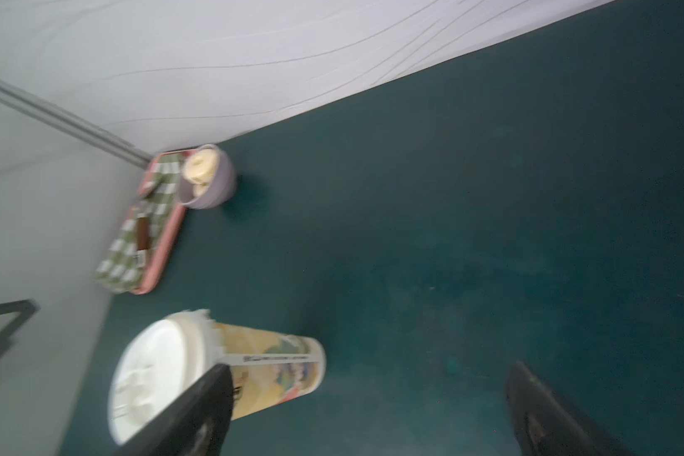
**How far in front of the end effector tip, along its axis, is the white domed lid (m)?**
Roughly 0.088 meters.

**Which way, and how far, should the hand shift sideways to be centered on the white domed lid (m)?**
Left: 0.176 meters.

